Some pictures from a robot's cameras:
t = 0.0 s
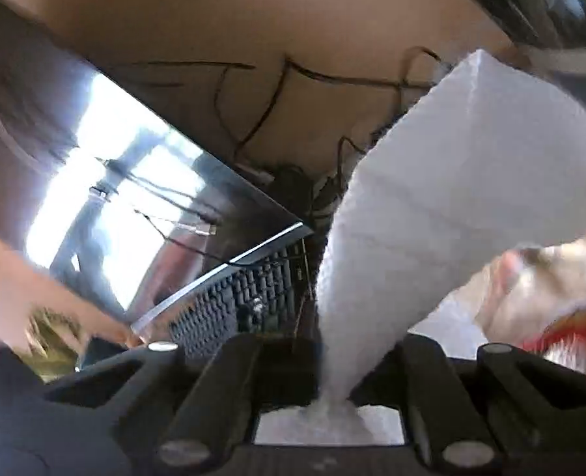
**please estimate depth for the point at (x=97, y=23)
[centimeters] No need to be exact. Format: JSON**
{"answer_cm": 51}

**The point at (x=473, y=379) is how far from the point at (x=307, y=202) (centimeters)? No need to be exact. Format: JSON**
{"answer_cm": 56}

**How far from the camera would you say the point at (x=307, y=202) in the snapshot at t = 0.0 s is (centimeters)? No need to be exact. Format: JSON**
{"answer_cm": 63}

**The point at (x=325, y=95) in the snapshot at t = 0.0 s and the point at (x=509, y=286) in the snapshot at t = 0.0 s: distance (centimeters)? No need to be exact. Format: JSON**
{"answer_cm": 31}

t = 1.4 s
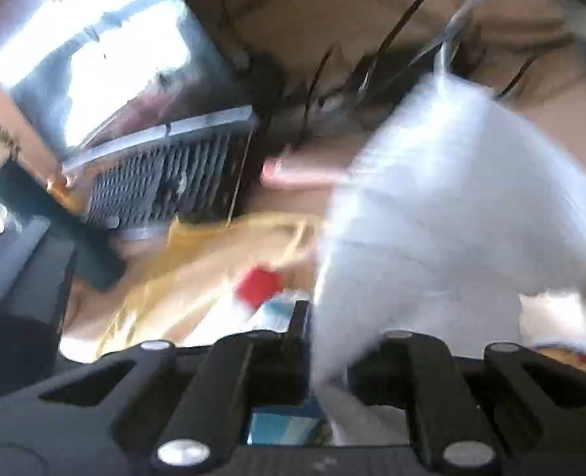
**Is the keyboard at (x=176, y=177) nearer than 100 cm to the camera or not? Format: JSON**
{"answer": true}

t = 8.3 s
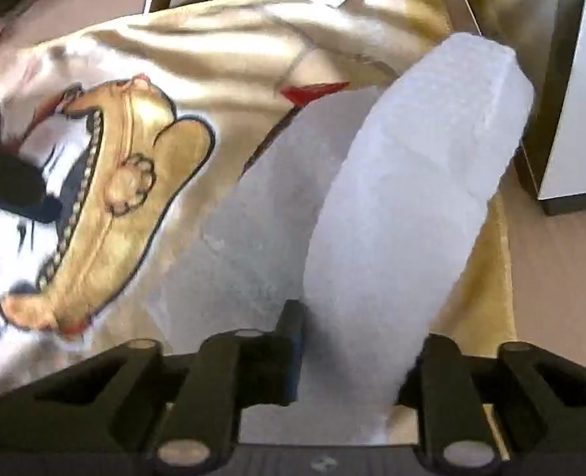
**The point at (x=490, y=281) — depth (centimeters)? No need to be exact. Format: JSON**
{"answer_cm": 19}

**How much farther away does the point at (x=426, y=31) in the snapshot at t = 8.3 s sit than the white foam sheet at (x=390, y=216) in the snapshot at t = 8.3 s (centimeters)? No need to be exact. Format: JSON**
{"answer_cm": 17}

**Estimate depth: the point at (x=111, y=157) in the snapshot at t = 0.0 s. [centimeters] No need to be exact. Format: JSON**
{"answer_cm": 50}

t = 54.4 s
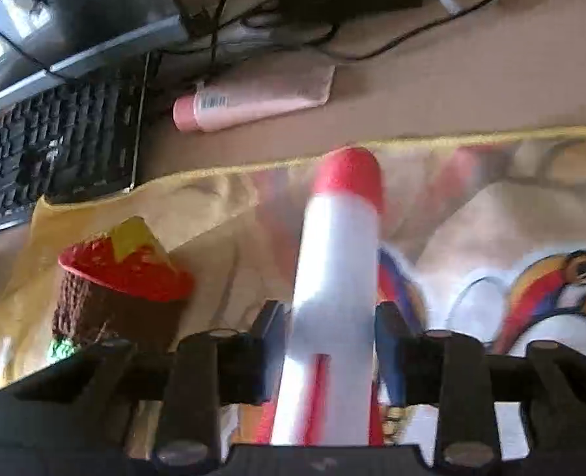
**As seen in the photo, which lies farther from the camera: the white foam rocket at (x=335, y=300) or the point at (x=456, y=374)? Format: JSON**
{"answer": "white foam rocket at (x=335, y=300)"}

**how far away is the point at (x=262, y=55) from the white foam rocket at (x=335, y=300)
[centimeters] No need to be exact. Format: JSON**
{"answer_cm": 29}

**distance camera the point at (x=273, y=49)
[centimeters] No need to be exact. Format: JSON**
{"answer_cm": 36}

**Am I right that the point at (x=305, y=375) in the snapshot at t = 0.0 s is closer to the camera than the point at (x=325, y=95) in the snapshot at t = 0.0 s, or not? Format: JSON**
{"answer": true}

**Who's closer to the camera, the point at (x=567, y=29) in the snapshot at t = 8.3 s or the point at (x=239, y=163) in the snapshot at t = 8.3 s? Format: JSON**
{"answer": "point at (x=567, y=29) in the snapshot at t = 8.3 s"}

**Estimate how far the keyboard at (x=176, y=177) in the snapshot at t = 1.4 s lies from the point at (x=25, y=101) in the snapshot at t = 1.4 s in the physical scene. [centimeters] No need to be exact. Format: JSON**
{"answer_cm": 47}

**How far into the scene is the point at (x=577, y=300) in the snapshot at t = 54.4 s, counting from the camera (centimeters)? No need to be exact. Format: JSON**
{"answer_cm": 18}

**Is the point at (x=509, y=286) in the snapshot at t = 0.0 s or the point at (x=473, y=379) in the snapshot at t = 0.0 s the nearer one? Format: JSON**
{"answer": "point at (x=473, y=379) in the snapshot at t = 0.0 s"}

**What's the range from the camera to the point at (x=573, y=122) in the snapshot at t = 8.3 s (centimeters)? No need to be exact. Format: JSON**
{"answer_cm": 14}

